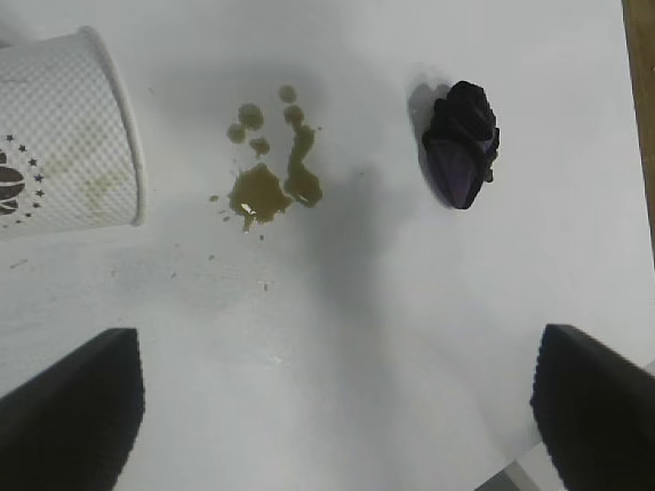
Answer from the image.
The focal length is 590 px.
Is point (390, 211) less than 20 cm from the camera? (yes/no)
no

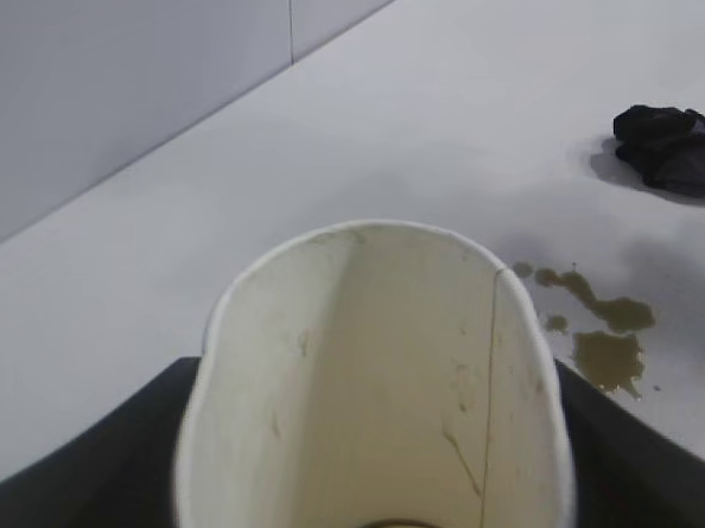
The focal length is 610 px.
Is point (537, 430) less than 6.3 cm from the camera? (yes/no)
no

